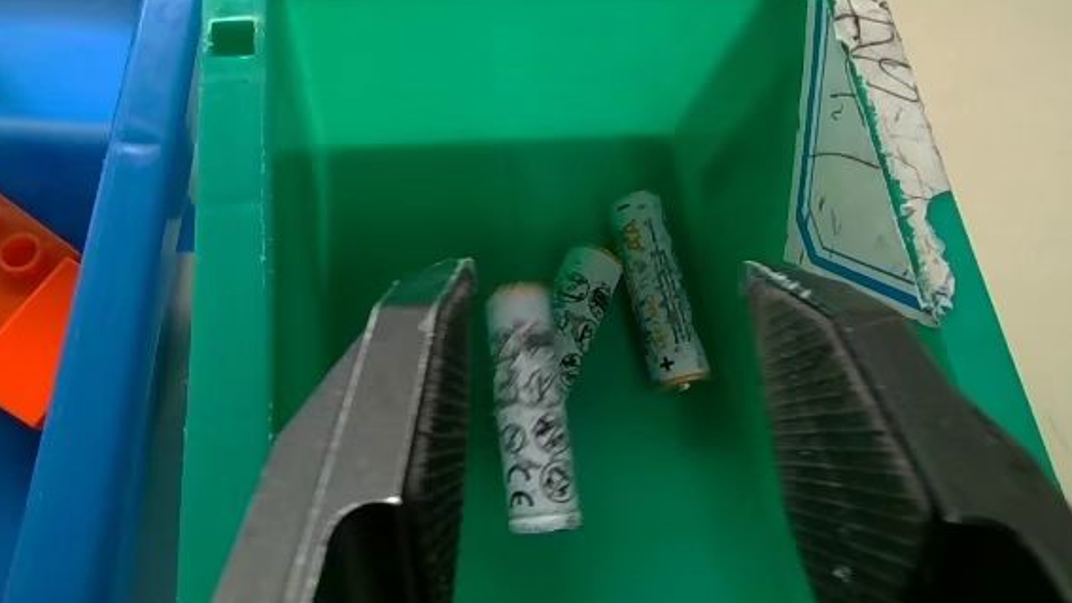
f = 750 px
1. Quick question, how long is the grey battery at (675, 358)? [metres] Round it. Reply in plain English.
0.05 m.
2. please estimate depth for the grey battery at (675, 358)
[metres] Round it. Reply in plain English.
0.19 m.
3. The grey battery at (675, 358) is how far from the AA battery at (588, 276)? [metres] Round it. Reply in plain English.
I get 0.03 m.
